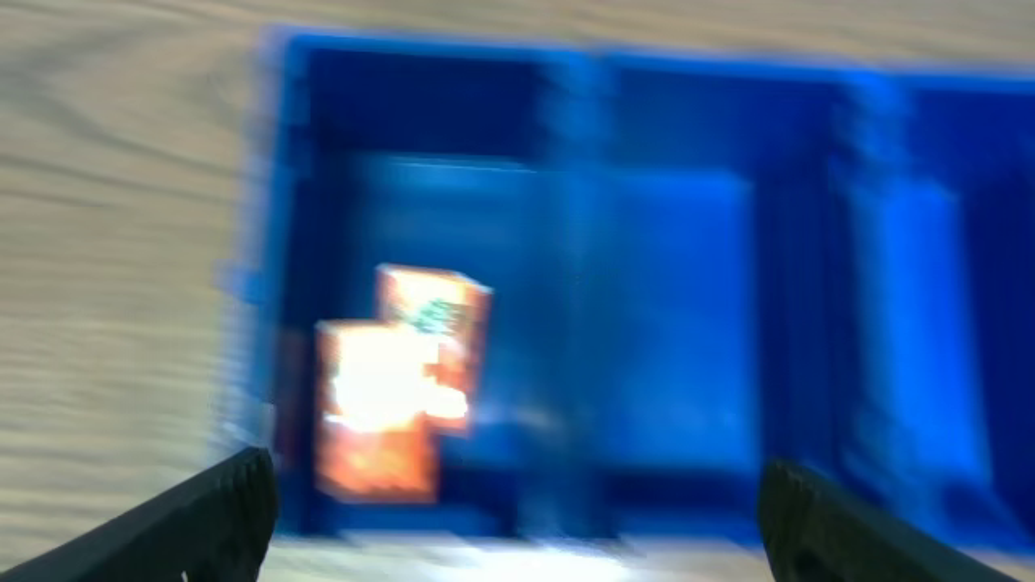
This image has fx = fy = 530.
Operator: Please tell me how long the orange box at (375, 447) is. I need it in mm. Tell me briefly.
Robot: It comes to about 66 millimeters.
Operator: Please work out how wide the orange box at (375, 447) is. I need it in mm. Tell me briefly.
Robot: 37 millimeters, roughly.
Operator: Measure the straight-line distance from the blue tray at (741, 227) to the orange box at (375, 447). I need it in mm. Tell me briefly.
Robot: It's about 188 millimeters.
